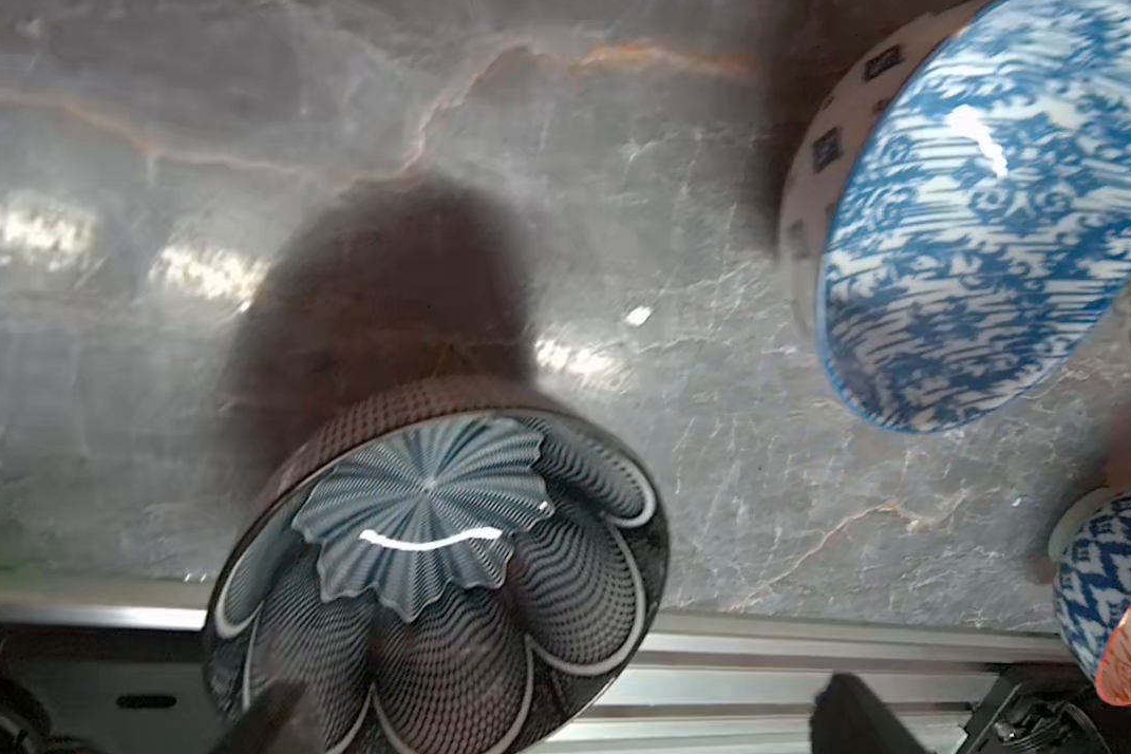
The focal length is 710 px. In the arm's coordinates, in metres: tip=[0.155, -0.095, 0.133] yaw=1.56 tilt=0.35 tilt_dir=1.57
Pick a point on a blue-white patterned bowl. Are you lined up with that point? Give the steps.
Blue-white patterned bowl: pixel (996, 211)
Spot straight below the gripper: (454, 425)
Offset right in the image: about 0.187 m
Offset up in the image: about 0.011 m
Image right, in the arm's axes = (cos(yaw), sin(yaw)) = (cos(1.56), sin(1.56)) = (0.011, 1.000)
Image up, in the arm's axes = (-sin(yaw), cos(yaw)) = (-1.000, 0.011)
Move = offset right * image right + offset up * image up = 0.187 * (0.011, 1.000) + 0.011 * (-1.000, 0.011) = (-0.009, 0.187) m
New position = tip + move = (0.155, -0.095) + (-0.009, 0.187) = (0.146, 0.092) m
Length of the move = sqrt((-0.009)^2 + 0.187^2) = 0.187 m
Lined up (within 0.02 m)? 0.187 >= 0.02, so no
